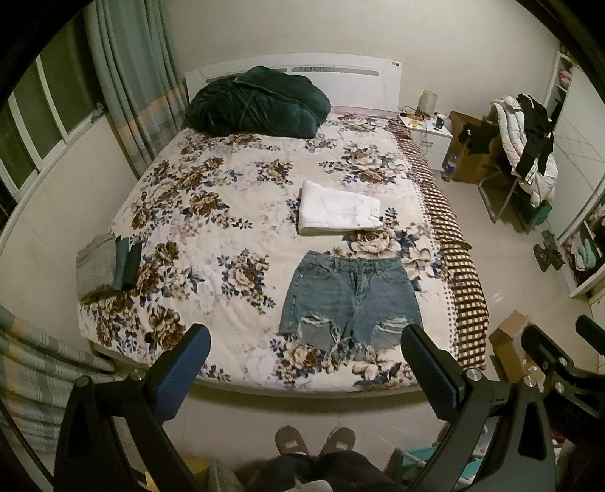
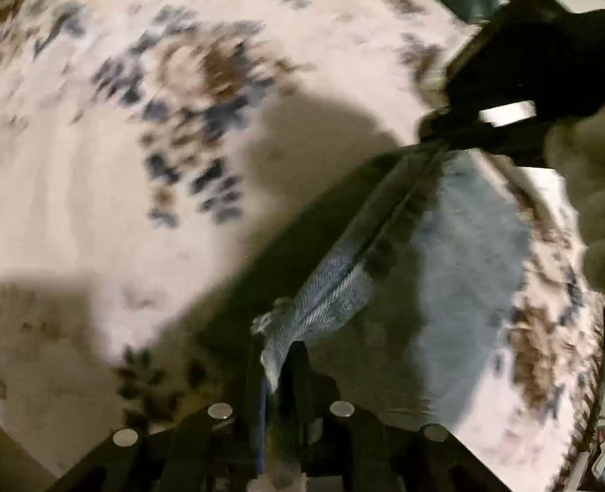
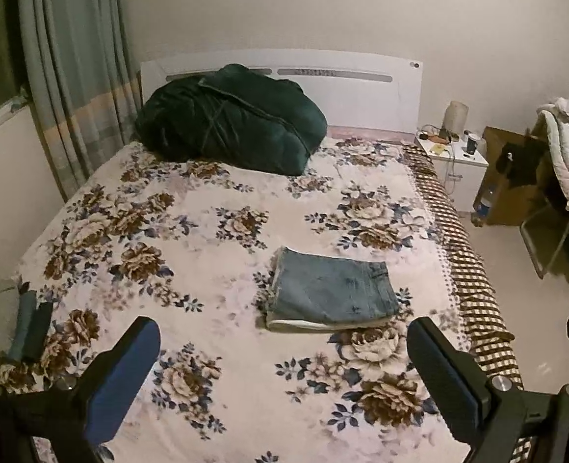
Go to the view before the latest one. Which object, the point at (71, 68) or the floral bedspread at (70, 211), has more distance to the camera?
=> The point at (71, 68)
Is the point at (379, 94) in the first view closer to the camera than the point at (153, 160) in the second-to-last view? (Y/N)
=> N
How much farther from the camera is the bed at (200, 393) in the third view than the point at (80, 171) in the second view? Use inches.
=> 16.9 inches
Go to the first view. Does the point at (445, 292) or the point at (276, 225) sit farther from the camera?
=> The point at (276, 225)
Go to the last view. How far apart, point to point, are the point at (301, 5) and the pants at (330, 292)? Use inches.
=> 64.9 inches
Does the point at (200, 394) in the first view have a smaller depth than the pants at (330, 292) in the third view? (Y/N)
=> N
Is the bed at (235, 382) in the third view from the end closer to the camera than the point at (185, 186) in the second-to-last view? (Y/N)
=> N
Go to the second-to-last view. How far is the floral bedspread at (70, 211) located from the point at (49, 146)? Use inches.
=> 3.3 inches
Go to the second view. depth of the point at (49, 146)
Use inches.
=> 8.0 inches
